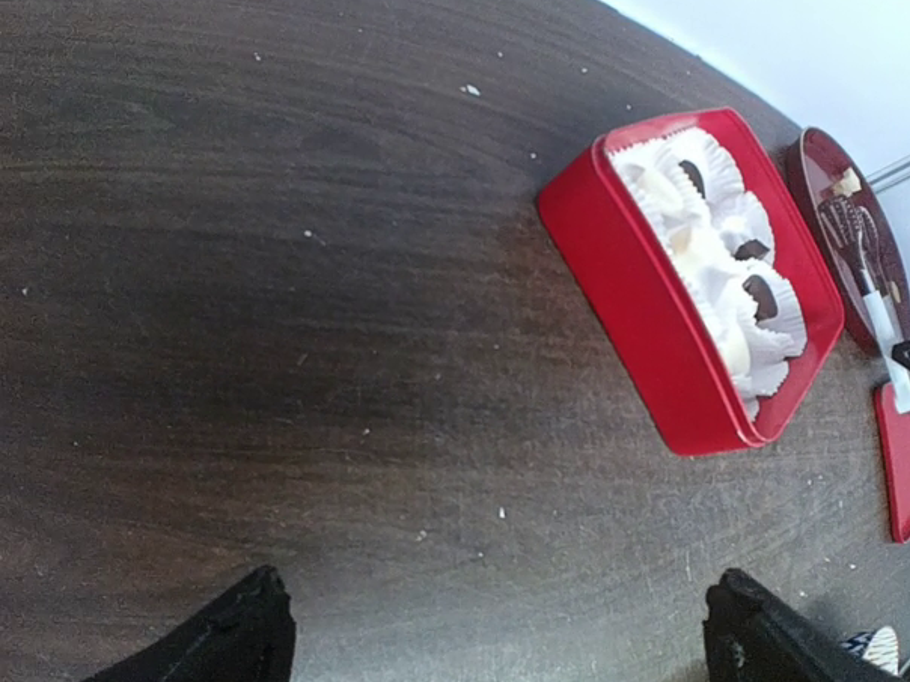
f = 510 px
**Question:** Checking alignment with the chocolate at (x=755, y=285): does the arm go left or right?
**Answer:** Right, judging by the image.

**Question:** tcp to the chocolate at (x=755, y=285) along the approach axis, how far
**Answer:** 10.0 in from the fingertips.

